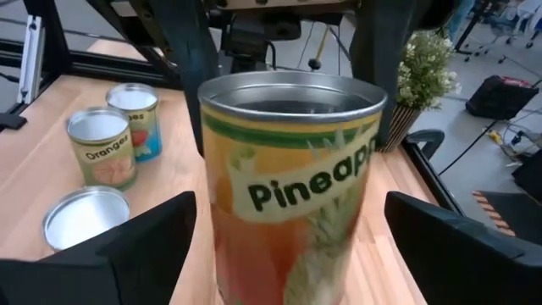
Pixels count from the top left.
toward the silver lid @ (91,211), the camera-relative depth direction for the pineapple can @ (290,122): farther
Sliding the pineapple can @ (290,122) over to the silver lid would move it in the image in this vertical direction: down.
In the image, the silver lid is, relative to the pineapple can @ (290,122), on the left.
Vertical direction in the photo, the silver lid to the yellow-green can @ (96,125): up.
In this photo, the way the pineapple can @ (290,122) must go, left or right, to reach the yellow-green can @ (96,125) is left.
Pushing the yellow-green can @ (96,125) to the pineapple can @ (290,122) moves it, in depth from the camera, closer
